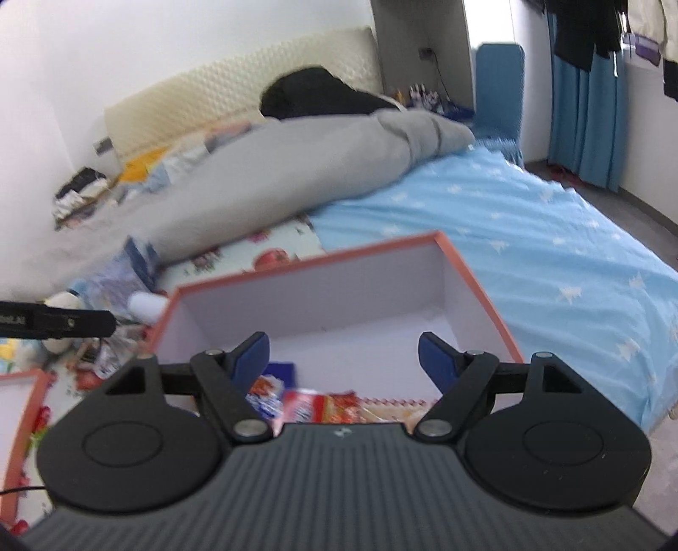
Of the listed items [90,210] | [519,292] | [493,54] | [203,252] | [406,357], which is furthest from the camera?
[493,54]

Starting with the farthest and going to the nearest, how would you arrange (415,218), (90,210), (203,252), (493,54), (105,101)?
1. (105,101)
2. (493,54)
3. (90,210)
4. (203,252)
5. (415,218)

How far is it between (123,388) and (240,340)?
1.198 feet

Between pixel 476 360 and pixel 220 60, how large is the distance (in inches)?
80.76

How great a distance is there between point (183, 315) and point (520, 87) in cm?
164.9

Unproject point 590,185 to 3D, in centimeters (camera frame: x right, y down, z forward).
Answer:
(173.4, -52.9, 165.8)

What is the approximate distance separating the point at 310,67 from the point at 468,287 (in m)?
1.180

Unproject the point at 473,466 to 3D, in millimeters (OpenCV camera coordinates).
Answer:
(23, 36, 43)

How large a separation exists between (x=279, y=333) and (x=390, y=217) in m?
0.319

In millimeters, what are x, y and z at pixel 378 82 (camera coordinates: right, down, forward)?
(223, -1152, 1796)

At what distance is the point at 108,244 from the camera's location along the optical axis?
0.635 metres

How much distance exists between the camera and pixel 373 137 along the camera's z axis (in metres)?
0.747

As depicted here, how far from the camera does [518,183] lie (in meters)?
0.665

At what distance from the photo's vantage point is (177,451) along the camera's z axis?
0.145 ft

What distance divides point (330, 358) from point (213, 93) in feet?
6.044

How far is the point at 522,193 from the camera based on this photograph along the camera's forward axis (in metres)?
0.620

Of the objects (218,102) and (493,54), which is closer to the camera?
(493,54)

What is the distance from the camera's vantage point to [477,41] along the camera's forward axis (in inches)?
53.30

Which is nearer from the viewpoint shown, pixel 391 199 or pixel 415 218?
pixel 415 218

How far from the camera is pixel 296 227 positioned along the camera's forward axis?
2.154ft

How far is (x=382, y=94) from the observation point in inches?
72.46

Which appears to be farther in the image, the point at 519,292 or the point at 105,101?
the point at 105,101

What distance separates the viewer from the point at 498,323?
22.3 centimetres
